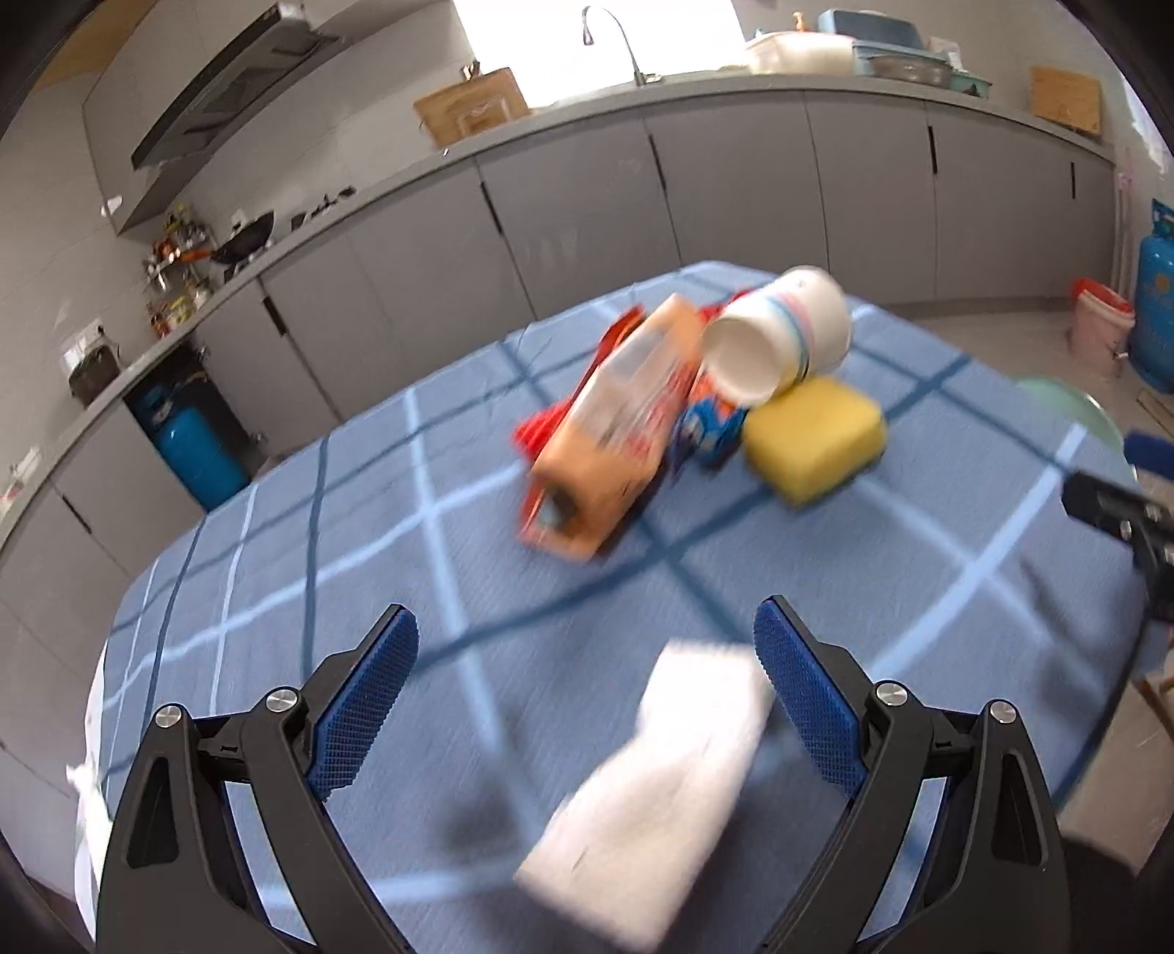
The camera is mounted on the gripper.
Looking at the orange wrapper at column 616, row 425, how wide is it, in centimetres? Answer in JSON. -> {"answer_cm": 5.7}
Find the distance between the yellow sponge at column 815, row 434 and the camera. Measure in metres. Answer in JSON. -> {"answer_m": 0.195}
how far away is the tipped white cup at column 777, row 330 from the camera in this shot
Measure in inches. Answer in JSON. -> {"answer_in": 7.9}
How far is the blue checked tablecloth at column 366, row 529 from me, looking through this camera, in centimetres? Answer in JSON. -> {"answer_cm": 28.8}
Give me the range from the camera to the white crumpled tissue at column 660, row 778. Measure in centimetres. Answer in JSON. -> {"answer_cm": 11.0}
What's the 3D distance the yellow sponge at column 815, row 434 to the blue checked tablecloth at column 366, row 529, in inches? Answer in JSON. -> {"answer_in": 11.1}
